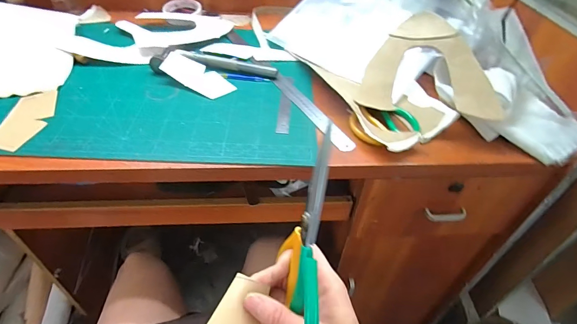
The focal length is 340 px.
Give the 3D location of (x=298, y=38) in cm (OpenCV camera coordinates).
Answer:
(2.1, -26.7, 72.4)

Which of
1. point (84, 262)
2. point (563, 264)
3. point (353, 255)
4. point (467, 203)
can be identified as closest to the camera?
point (467, 203)

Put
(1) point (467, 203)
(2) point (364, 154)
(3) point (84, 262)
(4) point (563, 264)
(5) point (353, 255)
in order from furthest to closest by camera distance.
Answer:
(4) point (563, 264) → (3) point (84, 262) → (5) point (353, 255) → (1) point (467, 203) → (2) point (364, 154)

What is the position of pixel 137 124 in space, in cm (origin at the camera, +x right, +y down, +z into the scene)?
(-23.8, -6.0, 52.6)

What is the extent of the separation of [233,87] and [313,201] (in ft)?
1.351

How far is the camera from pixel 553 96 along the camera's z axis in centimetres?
54.0

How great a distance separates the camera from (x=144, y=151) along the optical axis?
484 mm

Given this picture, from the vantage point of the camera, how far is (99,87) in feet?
1.925

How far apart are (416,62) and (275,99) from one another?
11.07 inches

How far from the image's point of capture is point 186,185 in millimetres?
563

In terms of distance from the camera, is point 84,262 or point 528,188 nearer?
point 528,188

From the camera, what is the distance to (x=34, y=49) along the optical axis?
0.645 meters

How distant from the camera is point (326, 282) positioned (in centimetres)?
27.0

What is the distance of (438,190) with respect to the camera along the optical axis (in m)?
0.546

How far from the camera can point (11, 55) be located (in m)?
0.616

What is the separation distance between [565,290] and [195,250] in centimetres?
113.2

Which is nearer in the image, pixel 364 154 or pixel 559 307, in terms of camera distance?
pixel 364 154

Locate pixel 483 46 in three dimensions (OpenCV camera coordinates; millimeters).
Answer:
(361, -215, 631)

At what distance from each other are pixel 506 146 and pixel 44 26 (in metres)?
0.892

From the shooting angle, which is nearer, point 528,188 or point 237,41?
point 528,188

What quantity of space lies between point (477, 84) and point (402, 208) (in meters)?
0.238

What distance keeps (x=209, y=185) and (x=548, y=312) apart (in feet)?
3.586

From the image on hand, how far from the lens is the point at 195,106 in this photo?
1.844 ft
